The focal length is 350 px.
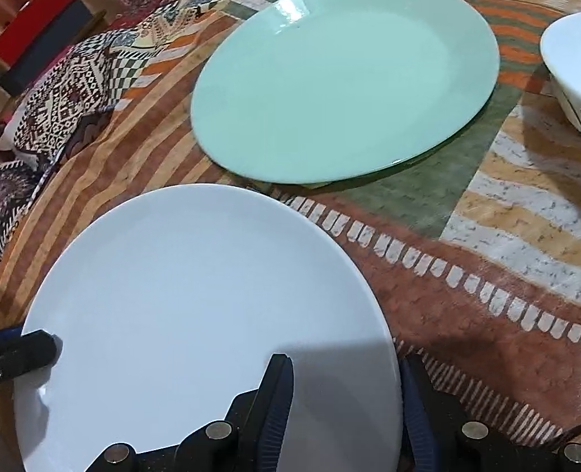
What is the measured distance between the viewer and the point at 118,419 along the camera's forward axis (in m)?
0.129

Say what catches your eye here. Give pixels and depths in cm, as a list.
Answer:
- mint-green plate (345, 79): 17.7 cm
- white plate (195, 325): 13.9 cm
- patchwork tablecloth (536, 269): 9.6 cm

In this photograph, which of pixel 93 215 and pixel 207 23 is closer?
pixel 93 215

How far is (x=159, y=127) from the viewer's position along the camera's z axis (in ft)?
0.680

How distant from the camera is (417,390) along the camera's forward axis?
3.35 inches

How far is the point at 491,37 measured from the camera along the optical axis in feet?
0.467

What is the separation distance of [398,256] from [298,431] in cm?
7.3

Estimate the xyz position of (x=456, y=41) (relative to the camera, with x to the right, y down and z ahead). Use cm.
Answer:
(8.7, -11.4, 15.7)

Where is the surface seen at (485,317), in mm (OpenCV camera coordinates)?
(64, 26, 99)

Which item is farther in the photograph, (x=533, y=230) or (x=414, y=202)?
(x=414, y=202)

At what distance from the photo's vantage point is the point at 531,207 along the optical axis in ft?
0.349

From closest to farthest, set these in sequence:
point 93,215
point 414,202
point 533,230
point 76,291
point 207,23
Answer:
point 533,230
point 414,202
point 76,291
point 93,215
point 207,23

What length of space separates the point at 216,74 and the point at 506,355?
22.4cm

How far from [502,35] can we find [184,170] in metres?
0.204

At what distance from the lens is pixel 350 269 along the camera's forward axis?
4.68 inches

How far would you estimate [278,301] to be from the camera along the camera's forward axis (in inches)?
5.09

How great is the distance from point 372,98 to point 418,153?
0.049m

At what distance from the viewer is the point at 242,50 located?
0.217 meters
